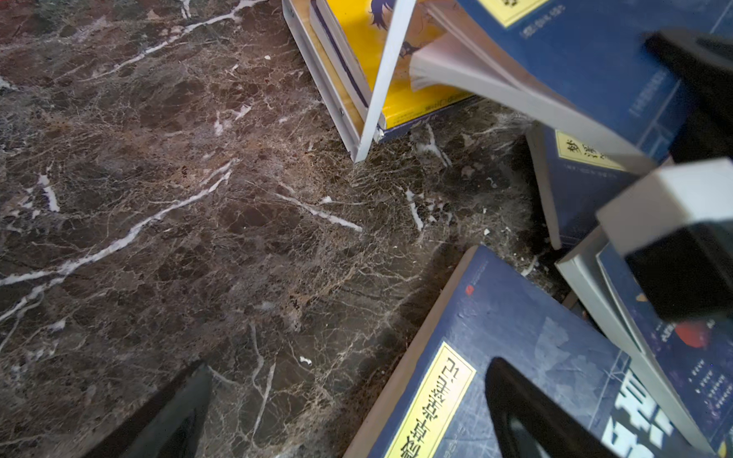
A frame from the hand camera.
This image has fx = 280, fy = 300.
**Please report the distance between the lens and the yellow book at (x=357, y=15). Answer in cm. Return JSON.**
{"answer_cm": 23.1}

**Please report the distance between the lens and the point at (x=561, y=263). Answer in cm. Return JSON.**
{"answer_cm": 23.6}

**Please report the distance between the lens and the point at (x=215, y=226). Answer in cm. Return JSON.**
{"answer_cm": 23.4}

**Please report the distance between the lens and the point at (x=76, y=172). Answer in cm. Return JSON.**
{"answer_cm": 22.8}

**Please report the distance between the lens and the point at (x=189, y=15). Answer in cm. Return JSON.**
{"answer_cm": 29.6}

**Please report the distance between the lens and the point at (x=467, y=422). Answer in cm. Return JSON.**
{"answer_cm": 20.1}

